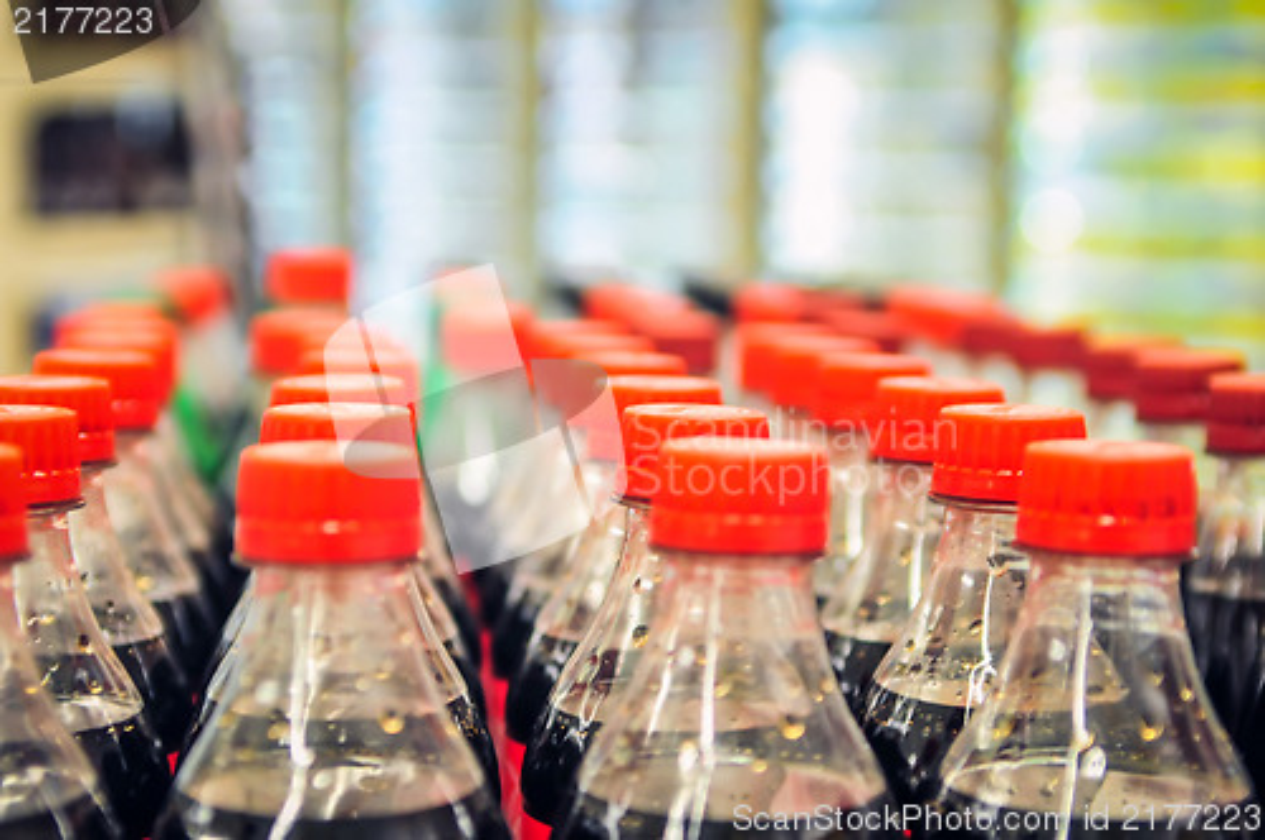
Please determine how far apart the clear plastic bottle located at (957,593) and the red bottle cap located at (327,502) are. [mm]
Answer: 141
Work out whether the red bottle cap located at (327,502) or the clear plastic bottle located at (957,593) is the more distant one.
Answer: clear plastic bottle
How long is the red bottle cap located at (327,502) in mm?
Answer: 30
